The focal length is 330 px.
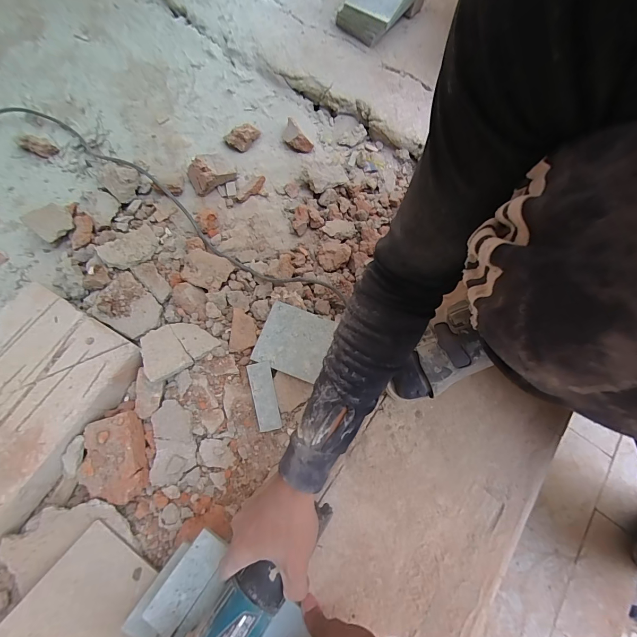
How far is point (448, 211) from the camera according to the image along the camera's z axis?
22.2 centimetres

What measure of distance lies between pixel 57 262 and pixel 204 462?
435 millimetres

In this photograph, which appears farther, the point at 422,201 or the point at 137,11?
the point at 137,11

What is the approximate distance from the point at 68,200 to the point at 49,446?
45.6 centimetres

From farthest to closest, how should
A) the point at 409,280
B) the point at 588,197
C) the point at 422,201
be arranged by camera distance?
the point at 409,280, the point at 422,201, the point at 588,197

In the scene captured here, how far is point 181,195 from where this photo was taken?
2.046 feet

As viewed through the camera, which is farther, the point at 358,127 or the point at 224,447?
the point at 358,127

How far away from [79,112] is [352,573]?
926 millimetres

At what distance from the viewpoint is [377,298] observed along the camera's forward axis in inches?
12.26

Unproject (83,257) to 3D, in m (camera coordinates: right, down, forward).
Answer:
(-0.399, -0.104, 0.568)

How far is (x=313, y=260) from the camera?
607mm

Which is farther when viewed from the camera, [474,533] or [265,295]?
[265,295]

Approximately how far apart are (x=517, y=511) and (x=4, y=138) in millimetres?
1083

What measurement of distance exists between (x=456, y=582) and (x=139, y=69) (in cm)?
104.9

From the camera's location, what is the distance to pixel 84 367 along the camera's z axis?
1.508 ft

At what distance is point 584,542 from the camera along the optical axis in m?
0.58

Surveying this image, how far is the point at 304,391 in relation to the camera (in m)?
0.52

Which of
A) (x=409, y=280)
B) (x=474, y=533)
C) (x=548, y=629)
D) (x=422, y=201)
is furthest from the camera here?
(x=548, y=629)

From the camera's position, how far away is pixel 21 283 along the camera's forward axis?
57.2cm

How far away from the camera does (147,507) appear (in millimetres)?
453

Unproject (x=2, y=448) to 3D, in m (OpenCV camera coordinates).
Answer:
(-0.396, 0.163, 0.420)

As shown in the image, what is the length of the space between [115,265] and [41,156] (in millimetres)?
300

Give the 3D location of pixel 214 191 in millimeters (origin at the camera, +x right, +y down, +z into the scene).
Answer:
(-197, -242, 636)
